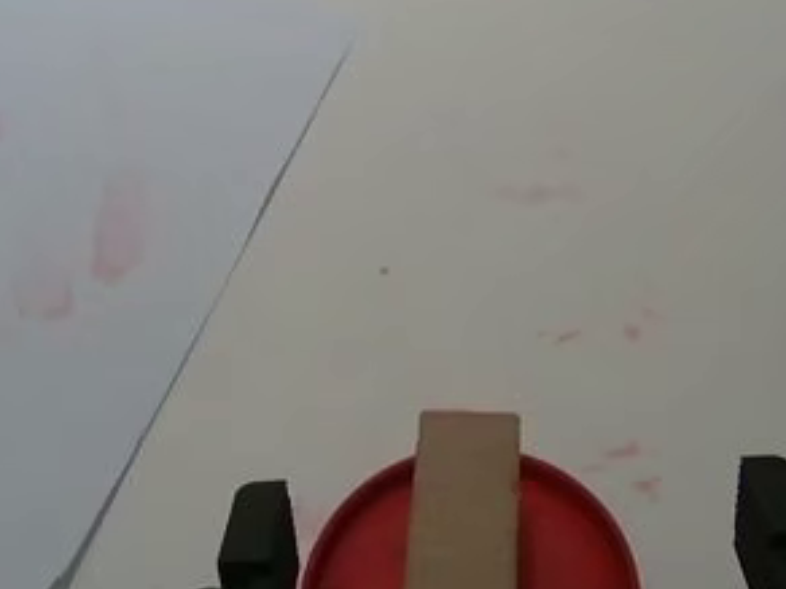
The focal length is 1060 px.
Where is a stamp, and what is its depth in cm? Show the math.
Position in the image: (467, 566)
Edges: (405, 567), (519, 569)
Apparent size = sqrt((519 - 405)^2 + (569 - 567)^2) = 114 px
Physical size ≈ 2.0 cm
Distance from the camera = focal length * physical size / apparent size = 1060 * 2.0 / 114 = 18.6 cm
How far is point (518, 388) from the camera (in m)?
0.252
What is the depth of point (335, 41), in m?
0.336
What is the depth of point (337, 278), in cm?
27.4
